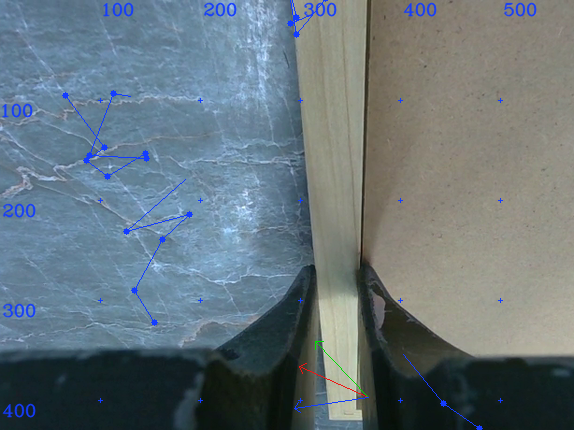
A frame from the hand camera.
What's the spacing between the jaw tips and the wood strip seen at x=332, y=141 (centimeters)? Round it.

About 6 cm

